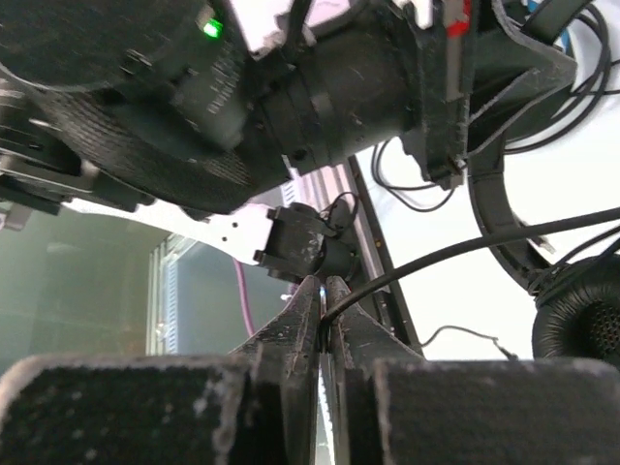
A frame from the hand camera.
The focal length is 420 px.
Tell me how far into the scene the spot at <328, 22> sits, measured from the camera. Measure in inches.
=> 6.4 in
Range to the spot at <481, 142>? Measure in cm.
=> 20.6 cm
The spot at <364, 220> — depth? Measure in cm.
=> 56.9 cm
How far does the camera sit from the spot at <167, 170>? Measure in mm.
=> 153 mm
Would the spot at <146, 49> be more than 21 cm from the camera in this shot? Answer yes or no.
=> no
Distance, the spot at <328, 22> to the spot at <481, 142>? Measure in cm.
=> 9.7 cm
